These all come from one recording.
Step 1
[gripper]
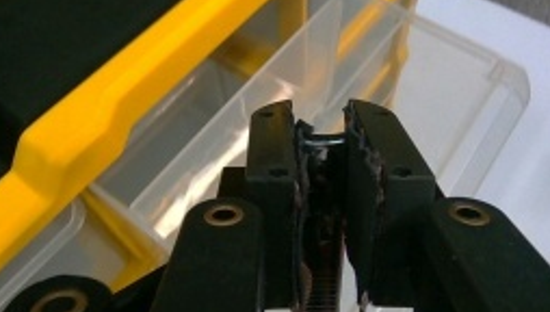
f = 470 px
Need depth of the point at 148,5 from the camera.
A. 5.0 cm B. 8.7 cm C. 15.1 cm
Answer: C
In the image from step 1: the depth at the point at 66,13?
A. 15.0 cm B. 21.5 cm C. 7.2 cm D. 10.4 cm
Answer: A
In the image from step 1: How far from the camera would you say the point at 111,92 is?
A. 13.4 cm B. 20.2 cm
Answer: A
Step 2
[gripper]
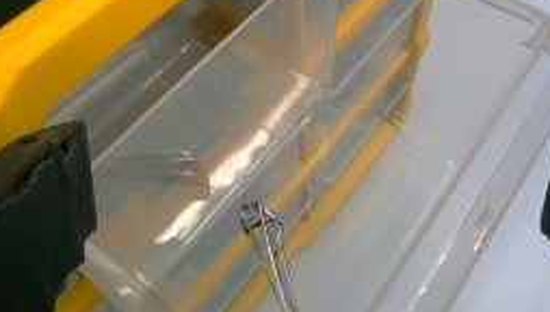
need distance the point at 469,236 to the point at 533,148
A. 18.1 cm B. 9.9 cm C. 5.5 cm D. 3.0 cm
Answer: D
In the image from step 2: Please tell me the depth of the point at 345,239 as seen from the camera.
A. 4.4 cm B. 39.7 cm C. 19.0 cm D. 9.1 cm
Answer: B
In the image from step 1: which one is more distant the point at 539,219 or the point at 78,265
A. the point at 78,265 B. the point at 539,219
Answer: B
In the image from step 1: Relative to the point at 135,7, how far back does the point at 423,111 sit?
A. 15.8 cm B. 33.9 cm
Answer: B
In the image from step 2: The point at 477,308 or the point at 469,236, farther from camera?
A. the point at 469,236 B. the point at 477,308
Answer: B
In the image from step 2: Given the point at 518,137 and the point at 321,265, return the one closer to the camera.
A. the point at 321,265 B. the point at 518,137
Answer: B
